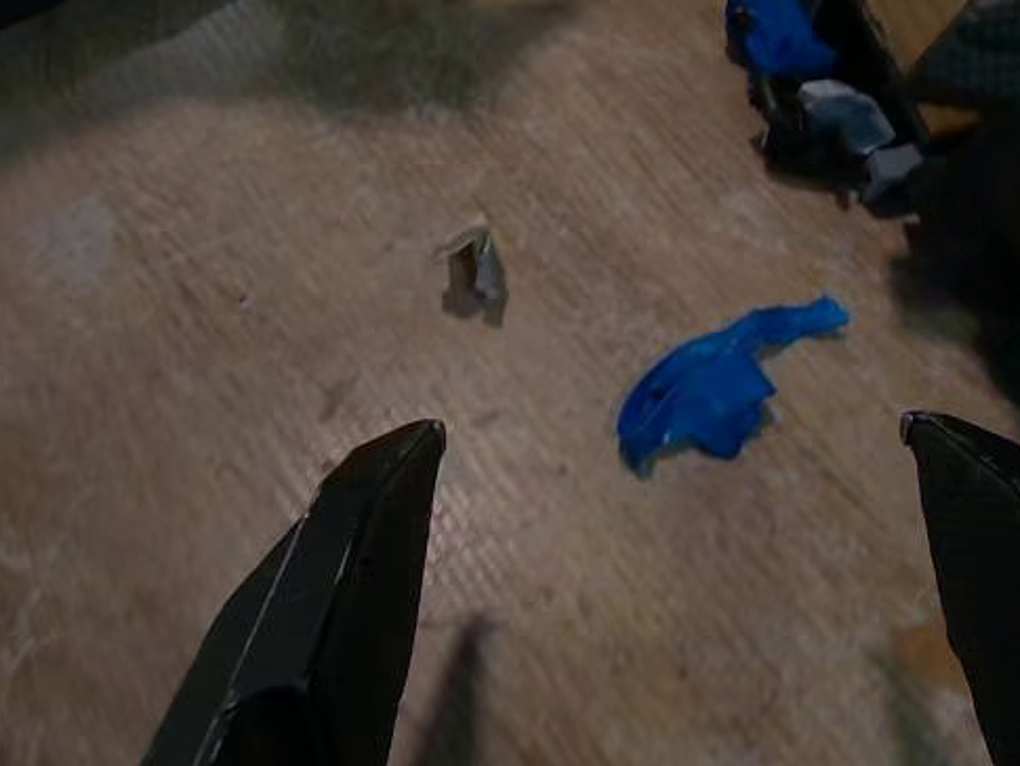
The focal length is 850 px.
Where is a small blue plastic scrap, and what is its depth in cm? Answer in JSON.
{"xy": [705, 390], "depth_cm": 16.2}
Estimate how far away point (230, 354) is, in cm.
16.5
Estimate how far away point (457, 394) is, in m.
0.16
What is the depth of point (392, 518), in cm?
8.9
